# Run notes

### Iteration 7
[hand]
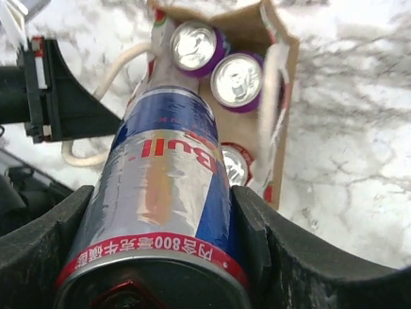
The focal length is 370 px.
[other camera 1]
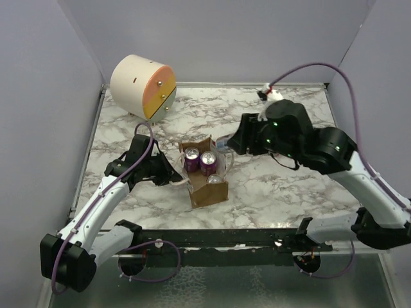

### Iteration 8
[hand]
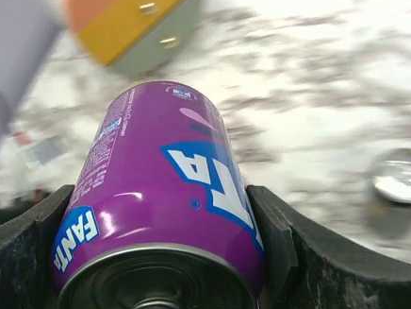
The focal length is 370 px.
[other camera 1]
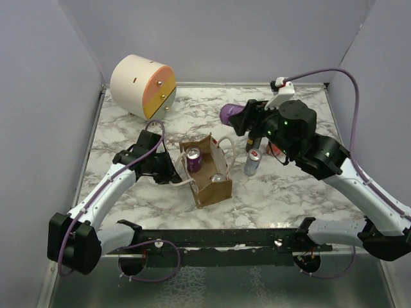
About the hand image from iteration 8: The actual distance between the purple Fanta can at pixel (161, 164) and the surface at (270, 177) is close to 43.9 cm.
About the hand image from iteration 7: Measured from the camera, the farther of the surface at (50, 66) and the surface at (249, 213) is the surface at (50, 66).
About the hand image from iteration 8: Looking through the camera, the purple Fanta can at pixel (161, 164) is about 10.9 cm away.
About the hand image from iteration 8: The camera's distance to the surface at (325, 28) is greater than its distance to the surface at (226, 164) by 47.7 cm.
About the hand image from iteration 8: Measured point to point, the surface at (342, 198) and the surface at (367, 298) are 45.8 cm apart.
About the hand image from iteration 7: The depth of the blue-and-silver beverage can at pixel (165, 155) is 12.9 cm.
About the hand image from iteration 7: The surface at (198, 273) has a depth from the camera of 9.1 cm.
